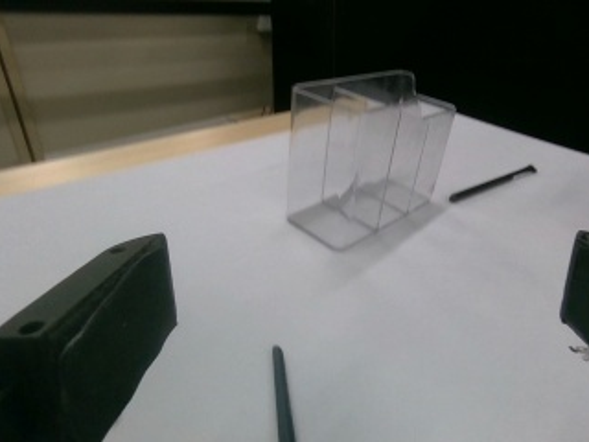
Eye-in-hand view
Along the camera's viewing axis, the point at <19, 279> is 244 mm out.
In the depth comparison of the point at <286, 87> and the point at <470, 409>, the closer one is the point at <470, 409>.
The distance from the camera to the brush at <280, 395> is 182 mm.
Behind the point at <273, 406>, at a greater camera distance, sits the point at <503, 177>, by 208 mm.
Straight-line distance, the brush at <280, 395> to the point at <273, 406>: 6 mm.
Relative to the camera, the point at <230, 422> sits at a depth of 174 mm.
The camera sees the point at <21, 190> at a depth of 363 mm.
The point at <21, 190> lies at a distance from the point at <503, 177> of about 448 mm.
